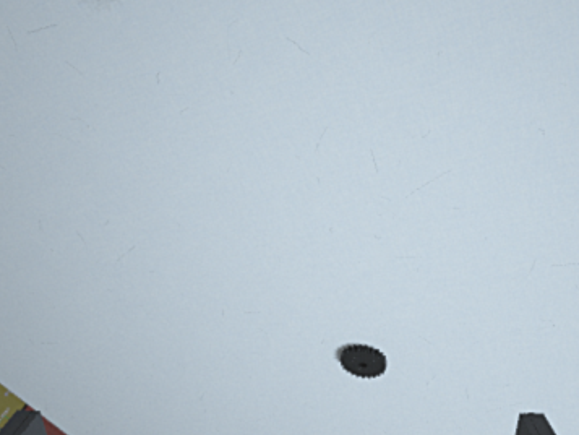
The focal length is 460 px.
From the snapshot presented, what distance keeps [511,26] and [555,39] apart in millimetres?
28

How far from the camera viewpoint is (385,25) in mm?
294

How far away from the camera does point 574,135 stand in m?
0.31

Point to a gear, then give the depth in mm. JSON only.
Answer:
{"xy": [364, 361], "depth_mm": 507}

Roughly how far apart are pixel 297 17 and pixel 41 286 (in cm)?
45.6

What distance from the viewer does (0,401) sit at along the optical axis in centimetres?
118.6

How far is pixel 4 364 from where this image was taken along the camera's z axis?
72.9 cm

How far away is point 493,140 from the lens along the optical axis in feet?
1.06

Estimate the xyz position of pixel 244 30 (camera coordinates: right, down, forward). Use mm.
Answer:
(-30, -128, 319)

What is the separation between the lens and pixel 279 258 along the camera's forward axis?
450 mm

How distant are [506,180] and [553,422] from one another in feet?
1.14

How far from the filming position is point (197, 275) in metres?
0.49

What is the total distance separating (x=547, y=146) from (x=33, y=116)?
1.357 ft

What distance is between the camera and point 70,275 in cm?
54.5

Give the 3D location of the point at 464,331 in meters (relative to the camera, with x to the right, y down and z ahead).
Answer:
(0.177, 0.115, 0.454)
